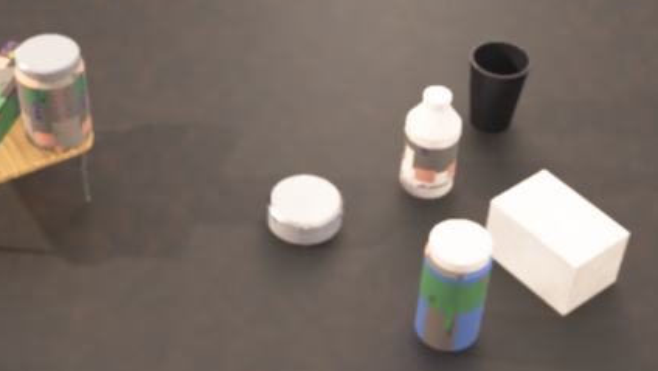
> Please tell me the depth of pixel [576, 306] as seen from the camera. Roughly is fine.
Roughly 1.3m
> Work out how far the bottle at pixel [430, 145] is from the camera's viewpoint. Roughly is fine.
Roughly 1.4m
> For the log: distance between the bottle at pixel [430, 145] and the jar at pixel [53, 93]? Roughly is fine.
Roughly 0.4m
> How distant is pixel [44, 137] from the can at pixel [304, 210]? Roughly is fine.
Roughly 0.3m
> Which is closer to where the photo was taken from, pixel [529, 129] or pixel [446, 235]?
Pixel [446, 235]
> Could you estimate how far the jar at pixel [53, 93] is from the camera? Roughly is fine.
Roughly 1.3m
